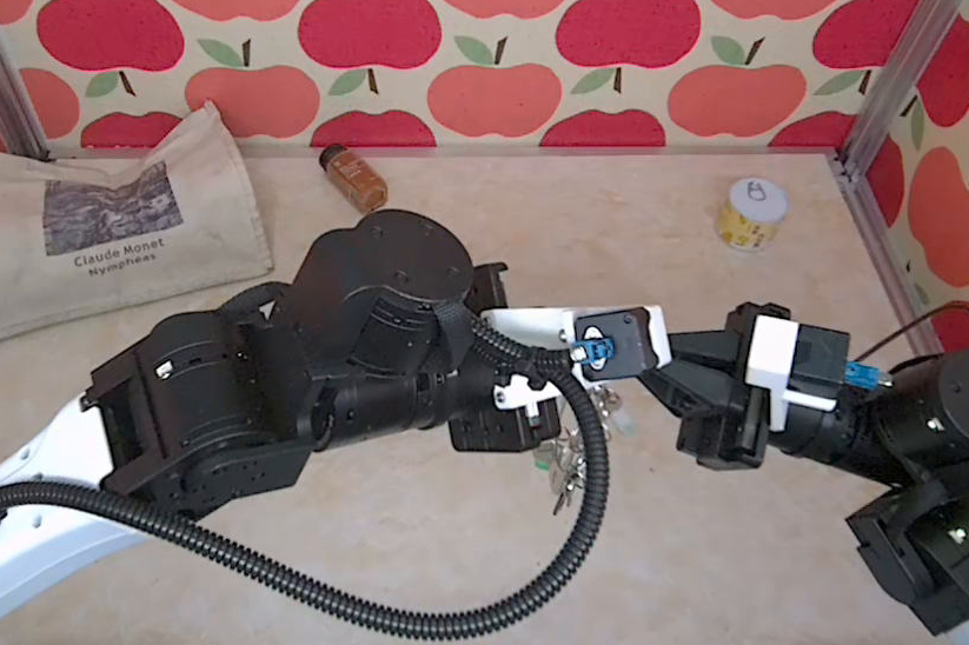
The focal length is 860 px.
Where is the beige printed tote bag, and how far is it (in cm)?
(40, 245), 103.6 cm
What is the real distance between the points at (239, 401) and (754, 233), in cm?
88.7
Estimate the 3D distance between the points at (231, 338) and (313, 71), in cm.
83.7
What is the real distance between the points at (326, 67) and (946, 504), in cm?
89.7
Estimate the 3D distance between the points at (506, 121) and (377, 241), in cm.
91.0
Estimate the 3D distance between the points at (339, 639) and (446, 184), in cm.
61.1
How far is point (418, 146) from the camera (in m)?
1.247
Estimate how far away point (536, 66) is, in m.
1.180
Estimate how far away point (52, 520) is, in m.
0.372
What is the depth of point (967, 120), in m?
1.030
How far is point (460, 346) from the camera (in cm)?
44.7
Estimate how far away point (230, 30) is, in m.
1.136
